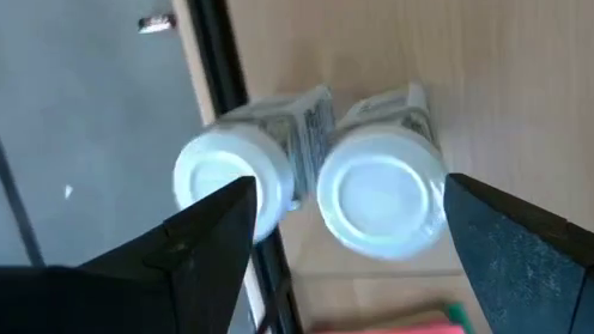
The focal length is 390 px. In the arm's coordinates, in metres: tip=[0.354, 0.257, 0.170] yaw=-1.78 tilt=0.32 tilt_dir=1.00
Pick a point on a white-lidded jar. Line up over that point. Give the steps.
White-lidded jar: at (382, 172)
Going straight down, the gripper lands at: (365, 168)
Offset right in the image ≈ 0.005 m
Offset up in the image ≈ -0.001 m
Image right, in the arm's axes = (cos(yaw), sin(yaw)) = (cos(-1.78), sin(-1.78)) = (-0.208, -0.978)
Image up, in the arm's axes = (-sin(yaw), cos(yaw)) = (0.978, -0.208)
Move = offset right × image right + offset up × image up = 0.005 × (-0.208, -0.978) + (-0.001) × (0.978, -0.208) = (-0.002, -0.005) m
New position = tip + move = (0.354, 0.257) + (-0.002, -0.005) = (0.352, 0.252) m
Length of the move = √((-0.002)² + (-0.005)²) = 0.005 m
Lined up to begin with (within 0.02 m)? 0.005 < 0.02, so yes
